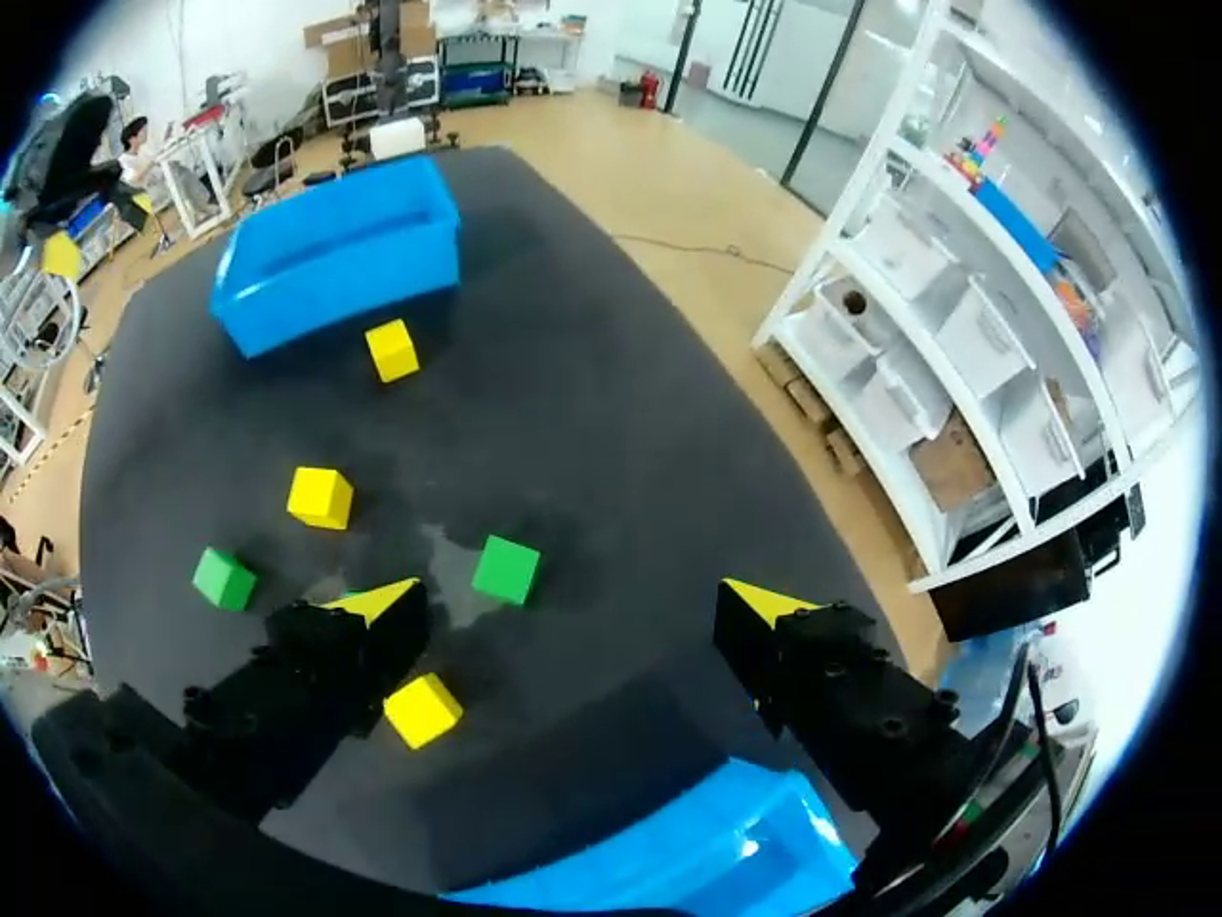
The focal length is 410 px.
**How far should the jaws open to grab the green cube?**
about 3.1 cm

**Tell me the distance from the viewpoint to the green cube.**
about 20.3 cm

